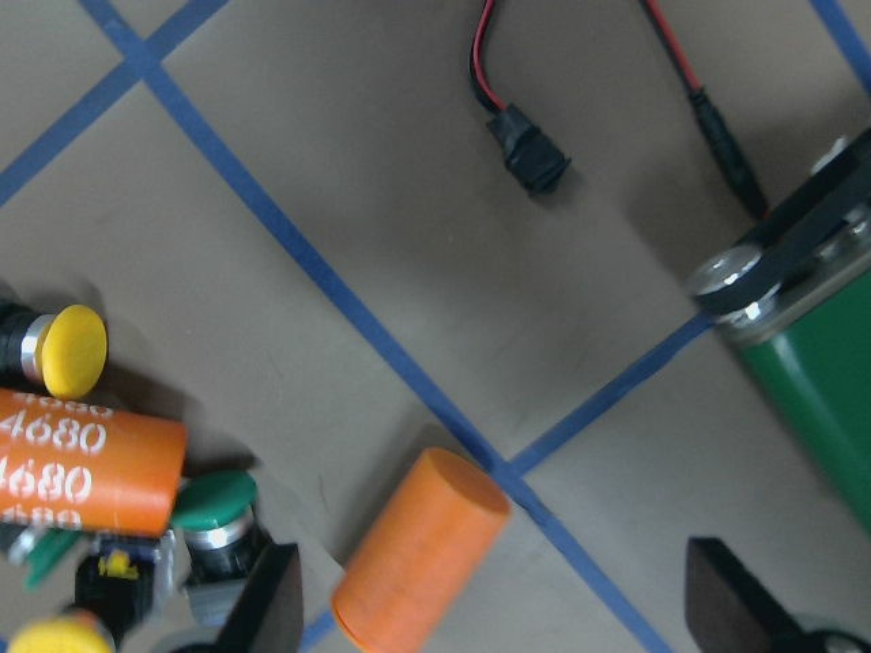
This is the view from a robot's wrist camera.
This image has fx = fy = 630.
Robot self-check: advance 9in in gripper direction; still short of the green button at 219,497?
No.

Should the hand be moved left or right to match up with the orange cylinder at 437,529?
Left.

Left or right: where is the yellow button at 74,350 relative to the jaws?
Left.

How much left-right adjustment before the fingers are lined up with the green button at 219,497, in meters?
Left by 0.11m.

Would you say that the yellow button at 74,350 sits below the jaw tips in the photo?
No.

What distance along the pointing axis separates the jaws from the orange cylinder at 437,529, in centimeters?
Approx. 9cm.

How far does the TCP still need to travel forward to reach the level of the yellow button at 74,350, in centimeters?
Approx. 10cm.

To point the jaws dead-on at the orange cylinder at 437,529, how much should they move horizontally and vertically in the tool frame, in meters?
Left by 0.01m, down by 0.04m.

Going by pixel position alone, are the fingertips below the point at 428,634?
No.

